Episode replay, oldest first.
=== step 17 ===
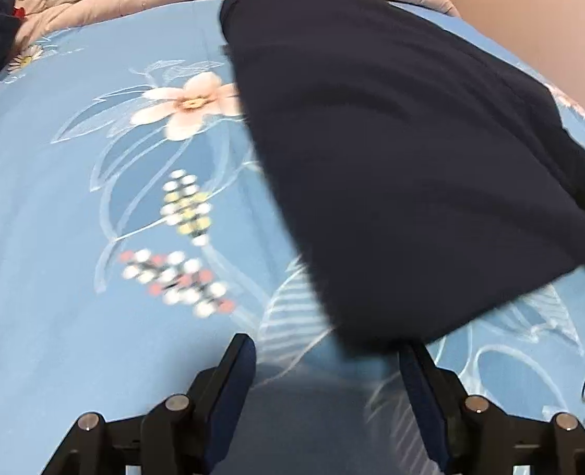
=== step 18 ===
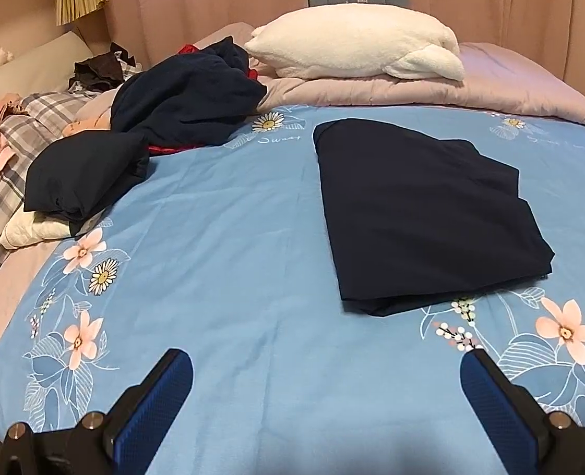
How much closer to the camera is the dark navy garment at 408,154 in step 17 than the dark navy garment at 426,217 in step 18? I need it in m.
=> 0.210
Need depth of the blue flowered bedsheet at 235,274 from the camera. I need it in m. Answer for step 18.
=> 0.381
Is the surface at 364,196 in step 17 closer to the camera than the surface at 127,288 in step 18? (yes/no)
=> yes
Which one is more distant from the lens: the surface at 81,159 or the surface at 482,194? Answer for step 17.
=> surface at 81,159
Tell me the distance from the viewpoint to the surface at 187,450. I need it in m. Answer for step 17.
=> 0.061
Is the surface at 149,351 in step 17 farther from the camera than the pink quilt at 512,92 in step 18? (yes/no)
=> no
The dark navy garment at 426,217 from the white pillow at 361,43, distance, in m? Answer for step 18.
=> 0.522
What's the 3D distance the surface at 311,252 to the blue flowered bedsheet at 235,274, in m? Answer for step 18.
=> 0.094
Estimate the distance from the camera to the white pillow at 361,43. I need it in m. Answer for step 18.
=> 0.649
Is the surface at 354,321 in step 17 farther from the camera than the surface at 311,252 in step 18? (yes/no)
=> no
